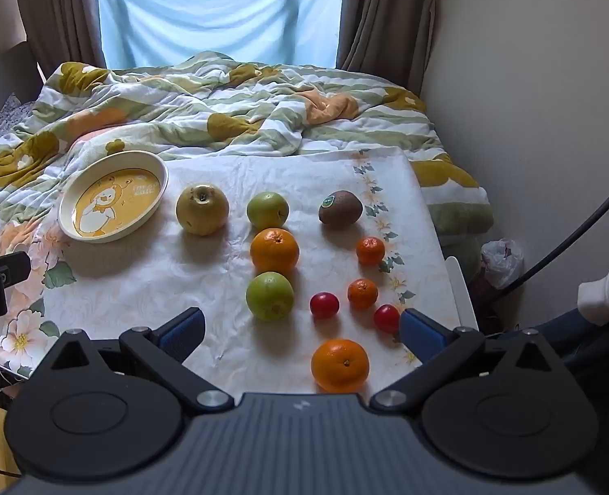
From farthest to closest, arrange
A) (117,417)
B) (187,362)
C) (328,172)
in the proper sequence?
(328,172) > (187,362) > (117,417)

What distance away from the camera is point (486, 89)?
79.4cm

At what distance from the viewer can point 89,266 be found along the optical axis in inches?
13.44

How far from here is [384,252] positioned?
373 millimetres

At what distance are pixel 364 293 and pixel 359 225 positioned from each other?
0.126 metres

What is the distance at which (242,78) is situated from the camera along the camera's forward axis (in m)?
1.068

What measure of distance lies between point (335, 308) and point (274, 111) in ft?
2.355

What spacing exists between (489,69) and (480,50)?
0.098 metres

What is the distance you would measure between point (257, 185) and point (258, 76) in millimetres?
888

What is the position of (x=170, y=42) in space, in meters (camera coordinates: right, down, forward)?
(-0.700, -1.072, 1.210)

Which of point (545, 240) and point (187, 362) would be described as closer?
point (187, 362)

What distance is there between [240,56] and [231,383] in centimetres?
157.3

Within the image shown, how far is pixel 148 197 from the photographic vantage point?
41.6cm

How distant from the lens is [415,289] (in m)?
0.362

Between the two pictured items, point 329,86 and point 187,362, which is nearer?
point 187,362

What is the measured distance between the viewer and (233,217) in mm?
413

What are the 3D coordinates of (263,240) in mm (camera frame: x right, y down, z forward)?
(-46, -7, 343)

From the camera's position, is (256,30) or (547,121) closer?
(547,121)

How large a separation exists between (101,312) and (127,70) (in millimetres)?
1365

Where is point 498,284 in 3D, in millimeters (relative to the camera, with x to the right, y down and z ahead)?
(552, 108, 732)

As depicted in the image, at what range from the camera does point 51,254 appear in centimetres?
34.2

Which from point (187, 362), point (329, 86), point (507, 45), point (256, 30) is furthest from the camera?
point (256, 30)

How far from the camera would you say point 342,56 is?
4.263 feet
